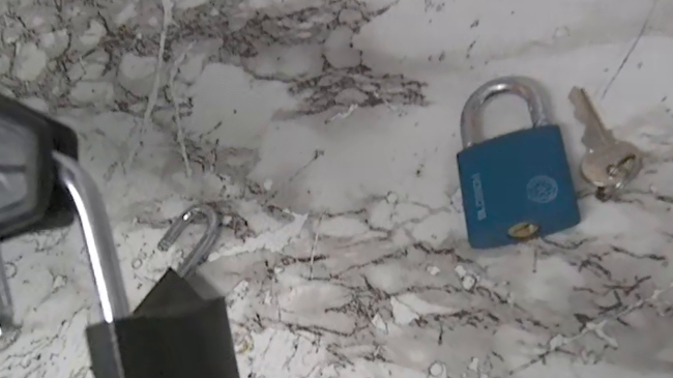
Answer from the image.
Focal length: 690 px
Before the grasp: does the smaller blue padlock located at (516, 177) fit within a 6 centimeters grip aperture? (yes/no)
yes
